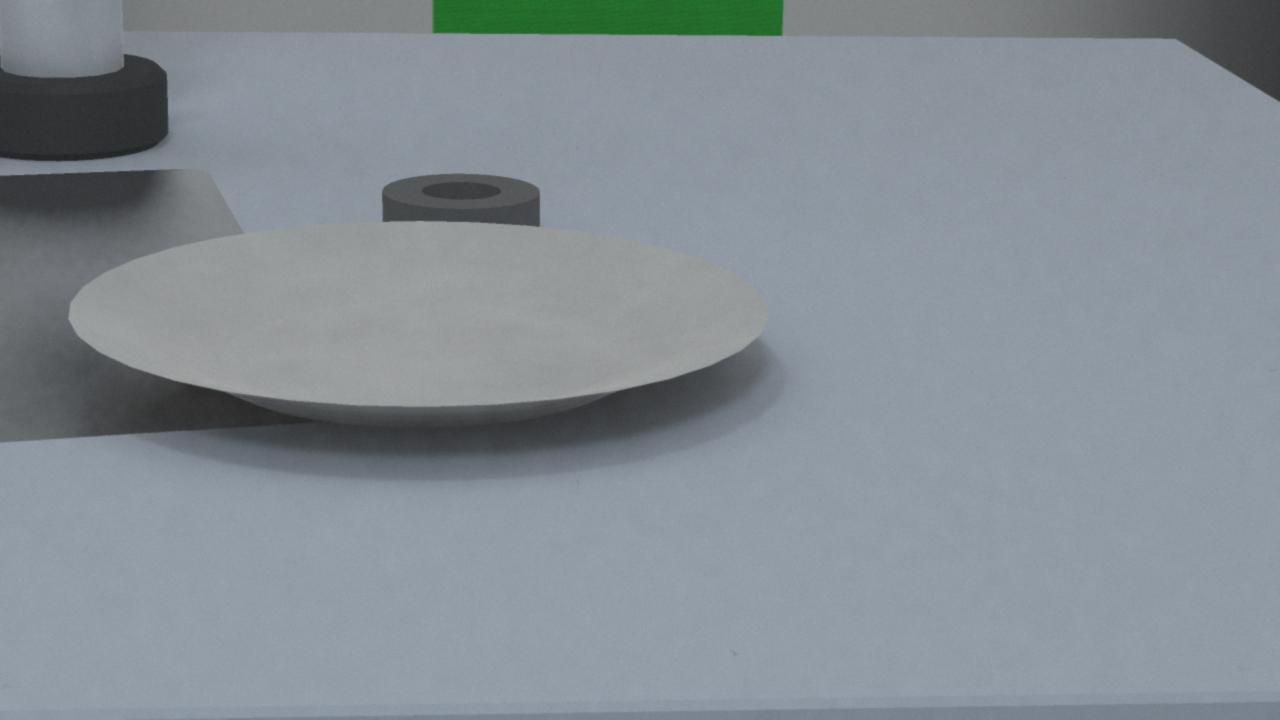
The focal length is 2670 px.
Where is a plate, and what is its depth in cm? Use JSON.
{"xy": [418, 319], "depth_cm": 94.4}
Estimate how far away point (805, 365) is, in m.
0.92
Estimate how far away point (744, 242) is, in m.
1.08
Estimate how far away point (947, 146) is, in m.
1.27
